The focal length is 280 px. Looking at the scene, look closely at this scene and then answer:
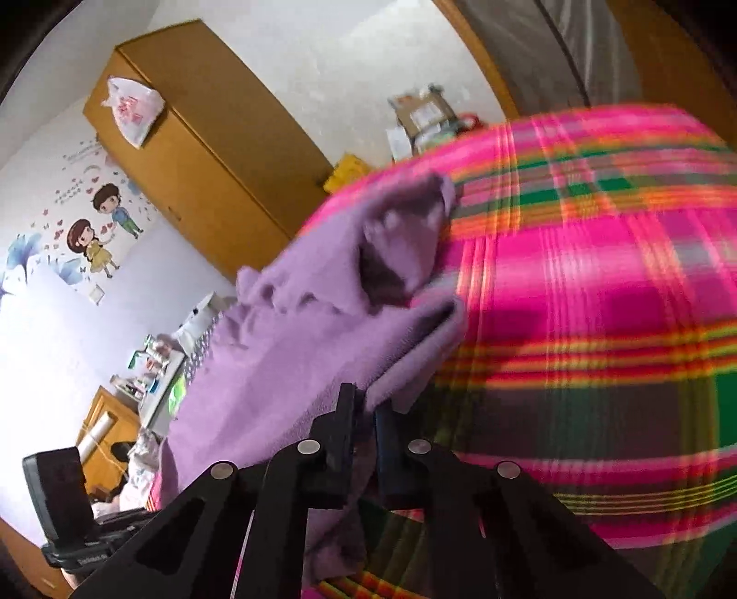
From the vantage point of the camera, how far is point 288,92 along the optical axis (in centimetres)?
109.0

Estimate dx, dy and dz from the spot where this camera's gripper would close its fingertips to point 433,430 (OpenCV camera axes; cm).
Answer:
(3.4, 2.4, 1.3)

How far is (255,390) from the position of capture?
8.43 inches

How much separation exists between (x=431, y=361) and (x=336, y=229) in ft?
0.41

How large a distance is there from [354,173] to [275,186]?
15.90 inches

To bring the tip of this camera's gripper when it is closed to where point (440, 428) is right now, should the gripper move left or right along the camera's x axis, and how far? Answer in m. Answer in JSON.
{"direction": "right", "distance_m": 0.037}

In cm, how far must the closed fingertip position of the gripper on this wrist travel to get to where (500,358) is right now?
7.5

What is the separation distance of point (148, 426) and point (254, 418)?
1.20 m

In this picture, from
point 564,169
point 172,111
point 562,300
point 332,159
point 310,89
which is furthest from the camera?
point 332,159

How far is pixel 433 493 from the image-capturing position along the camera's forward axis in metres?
0.06

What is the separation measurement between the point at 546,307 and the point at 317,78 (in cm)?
146.6

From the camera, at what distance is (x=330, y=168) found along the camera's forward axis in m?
1.42

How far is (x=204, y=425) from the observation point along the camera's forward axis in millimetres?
269

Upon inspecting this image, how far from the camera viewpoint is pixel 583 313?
0.411 feet

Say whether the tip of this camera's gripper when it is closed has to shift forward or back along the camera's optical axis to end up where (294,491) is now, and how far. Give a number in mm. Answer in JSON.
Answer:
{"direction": "back", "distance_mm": 68}

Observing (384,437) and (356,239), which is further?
(356,239)

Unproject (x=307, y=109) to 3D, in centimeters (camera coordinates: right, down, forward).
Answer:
(-31.3, -107.6, 116.6)

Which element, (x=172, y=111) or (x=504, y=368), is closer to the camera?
(x=504, y=368)

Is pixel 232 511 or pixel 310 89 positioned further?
pixel 310 89

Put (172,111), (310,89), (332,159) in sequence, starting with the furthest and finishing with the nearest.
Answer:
(332,159)
(310,89)
(172,111)

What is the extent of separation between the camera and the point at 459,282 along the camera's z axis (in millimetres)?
201

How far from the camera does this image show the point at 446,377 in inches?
6.25

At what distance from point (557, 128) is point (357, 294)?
0.37 m

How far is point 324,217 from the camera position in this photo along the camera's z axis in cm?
51.0

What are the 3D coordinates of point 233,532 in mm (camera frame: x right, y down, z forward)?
(-36, 57, 53)

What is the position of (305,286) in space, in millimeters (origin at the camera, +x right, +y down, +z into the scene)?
(-48, -23, 215)

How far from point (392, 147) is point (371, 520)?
128.7 cm
